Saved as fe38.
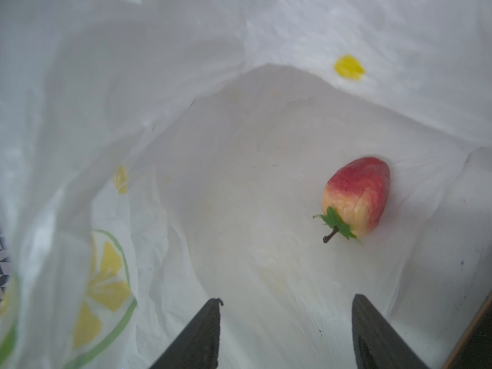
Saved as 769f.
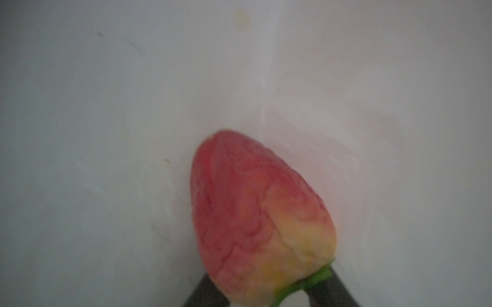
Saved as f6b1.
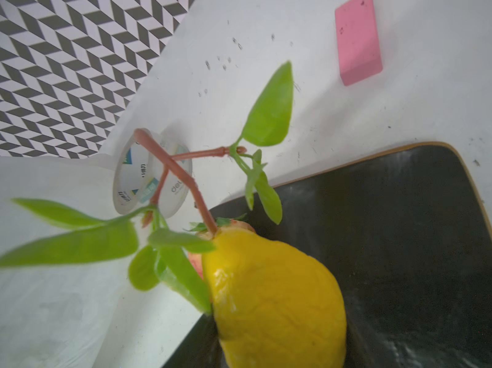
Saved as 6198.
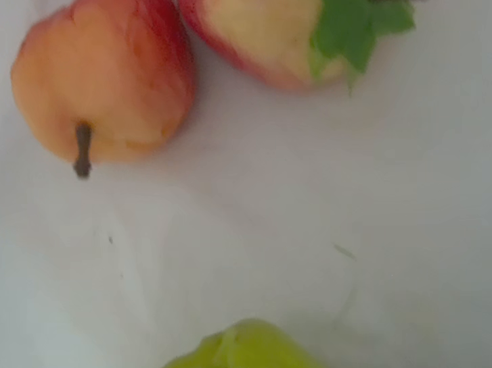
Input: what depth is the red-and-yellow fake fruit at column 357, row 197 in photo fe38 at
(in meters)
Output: about 0.158 meters
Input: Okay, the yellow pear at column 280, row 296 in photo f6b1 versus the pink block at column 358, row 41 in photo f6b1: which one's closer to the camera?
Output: the yellow pear
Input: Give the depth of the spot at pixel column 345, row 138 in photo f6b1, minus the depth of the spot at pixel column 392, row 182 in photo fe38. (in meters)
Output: -0.028 meters
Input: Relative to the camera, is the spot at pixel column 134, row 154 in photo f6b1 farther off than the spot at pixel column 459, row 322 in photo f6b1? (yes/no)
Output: yes
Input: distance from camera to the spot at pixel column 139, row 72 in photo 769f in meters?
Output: about 0.096 meters
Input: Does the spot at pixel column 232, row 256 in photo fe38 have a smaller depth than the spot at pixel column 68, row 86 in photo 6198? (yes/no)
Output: no
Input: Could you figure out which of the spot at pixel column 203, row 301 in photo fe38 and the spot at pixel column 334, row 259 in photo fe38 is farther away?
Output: the spot at pixel column 203, row 301 in photo fe38
